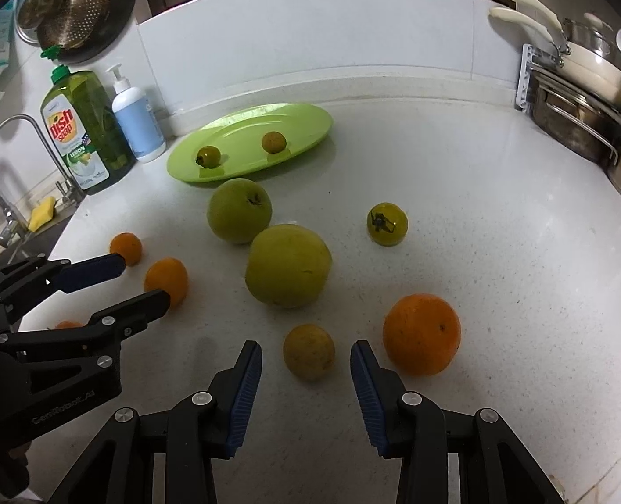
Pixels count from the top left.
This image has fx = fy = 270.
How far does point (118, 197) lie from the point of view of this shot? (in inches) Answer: 12.8 in
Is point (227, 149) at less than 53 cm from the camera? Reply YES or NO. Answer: YES
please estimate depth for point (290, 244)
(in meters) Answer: 0.145 m
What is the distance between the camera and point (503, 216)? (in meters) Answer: 0.201 m
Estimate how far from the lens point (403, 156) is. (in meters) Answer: 0.276 m
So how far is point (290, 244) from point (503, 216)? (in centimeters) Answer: 19.7 cm
